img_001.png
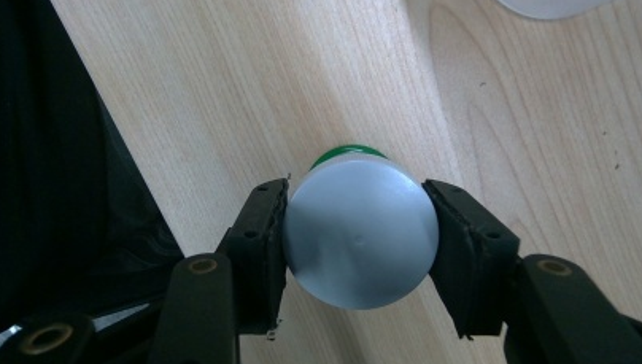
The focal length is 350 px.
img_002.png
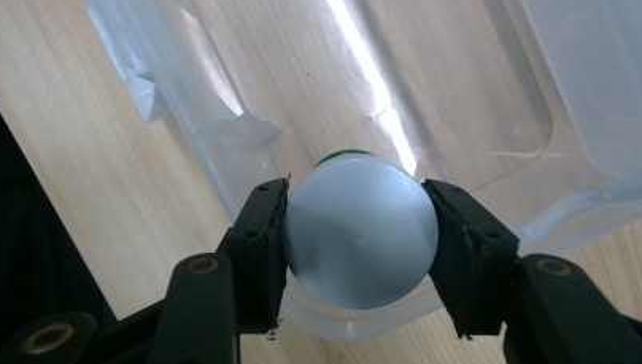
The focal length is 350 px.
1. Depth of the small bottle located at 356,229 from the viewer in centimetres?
8.4 centimeters
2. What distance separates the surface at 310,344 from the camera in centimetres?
24.1 centimeters
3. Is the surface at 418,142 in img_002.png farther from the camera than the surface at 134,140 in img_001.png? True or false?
True
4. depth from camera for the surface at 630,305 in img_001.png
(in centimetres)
14.0 centimeters
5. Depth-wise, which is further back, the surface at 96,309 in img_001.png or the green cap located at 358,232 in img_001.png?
The surface at 96,309 in img_001.png
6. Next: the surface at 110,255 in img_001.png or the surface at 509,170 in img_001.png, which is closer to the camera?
The surface at 509,170 in img_001.png
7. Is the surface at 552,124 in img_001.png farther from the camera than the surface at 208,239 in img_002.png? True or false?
False
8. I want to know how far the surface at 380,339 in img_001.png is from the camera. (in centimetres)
15.1 centimeters
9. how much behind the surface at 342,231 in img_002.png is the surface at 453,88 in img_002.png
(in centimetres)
13.6 centimeters
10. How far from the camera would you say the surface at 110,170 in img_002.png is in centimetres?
23.6 centimeters
